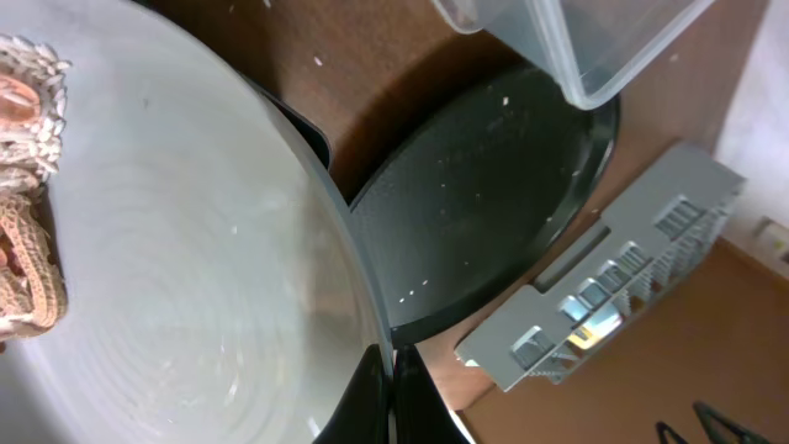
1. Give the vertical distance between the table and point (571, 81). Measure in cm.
About 10.4cm
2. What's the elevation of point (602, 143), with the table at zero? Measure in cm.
About 1.6cm
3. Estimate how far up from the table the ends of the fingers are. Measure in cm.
About 16.1cm
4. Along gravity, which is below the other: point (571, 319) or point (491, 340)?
Point (491, 340)
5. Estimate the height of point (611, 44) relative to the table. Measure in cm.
About 9.0cm
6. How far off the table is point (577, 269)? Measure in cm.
About 3.5cm
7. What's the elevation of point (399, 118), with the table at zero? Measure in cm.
About 0.0cm
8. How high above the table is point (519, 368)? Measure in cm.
About 8.5cm
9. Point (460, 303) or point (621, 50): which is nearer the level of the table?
Point (460, 303)
